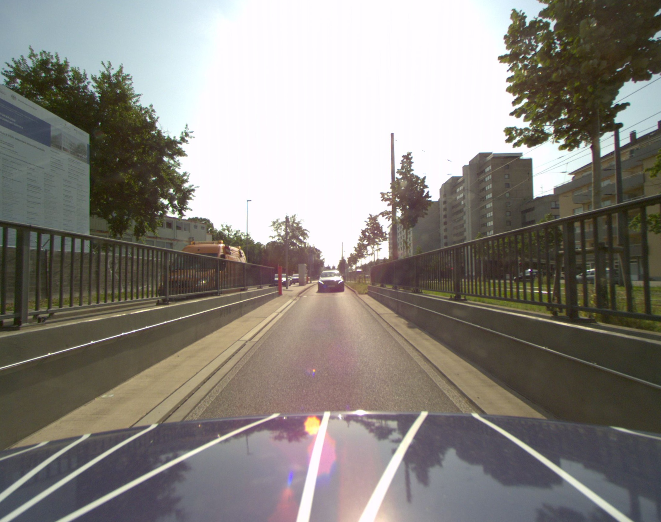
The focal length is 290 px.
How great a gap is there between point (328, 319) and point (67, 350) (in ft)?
22.5

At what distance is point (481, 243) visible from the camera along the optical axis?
34033 mm

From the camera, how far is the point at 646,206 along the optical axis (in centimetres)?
3317

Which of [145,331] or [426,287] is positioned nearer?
[145,331]

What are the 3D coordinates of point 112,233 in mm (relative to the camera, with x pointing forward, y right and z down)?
(27134, -20549, -2588)

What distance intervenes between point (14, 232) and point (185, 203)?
586 inches

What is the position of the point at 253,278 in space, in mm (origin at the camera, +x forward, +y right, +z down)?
(11405, -3061, 695)

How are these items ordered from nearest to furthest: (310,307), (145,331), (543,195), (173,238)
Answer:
1. (145,331)
2. (310,307)
3. (173,238)
4. (543,195)

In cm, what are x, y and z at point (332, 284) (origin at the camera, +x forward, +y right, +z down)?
(2007, 15, 165)

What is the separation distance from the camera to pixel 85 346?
323cm

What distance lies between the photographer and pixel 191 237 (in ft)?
126

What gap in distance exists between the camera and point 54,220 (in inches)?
548

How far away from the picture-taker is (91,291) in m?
3.62

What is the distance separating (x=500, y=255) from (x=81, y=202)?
19.7 meters

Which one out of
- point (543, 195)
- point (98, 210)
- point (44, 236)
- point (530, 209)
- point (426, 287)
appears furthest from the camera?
point (530, 209)

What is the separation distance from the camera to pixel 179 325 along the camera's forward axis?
5277mm

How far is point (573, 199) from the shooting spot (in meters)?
45.0

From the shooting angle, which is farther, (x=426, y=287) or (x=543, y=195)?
(x=543, y=195)

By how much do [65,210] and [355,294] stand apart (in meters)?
15.7

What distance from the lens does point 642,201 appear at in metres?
33.5

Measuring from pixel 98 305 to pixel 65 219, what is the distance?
1524cm

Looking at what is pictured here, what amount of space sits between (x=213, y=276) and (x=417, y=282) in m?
5.35

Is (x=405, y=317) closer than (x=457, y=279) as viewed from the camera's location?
No
